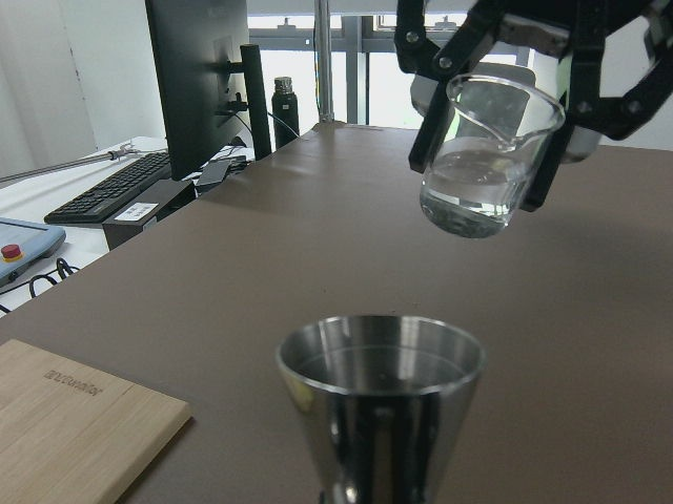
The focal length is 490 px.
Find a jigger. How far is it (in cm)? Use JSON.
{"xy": [380, 383], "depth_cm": 17.1}
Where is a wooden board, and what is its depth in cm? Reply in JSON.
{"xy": [82, 429], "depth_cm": 41.6}
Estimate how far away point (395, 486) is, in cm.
12.9
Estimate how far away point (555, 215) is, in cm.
80.3
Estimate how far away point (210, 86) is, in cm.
99.3
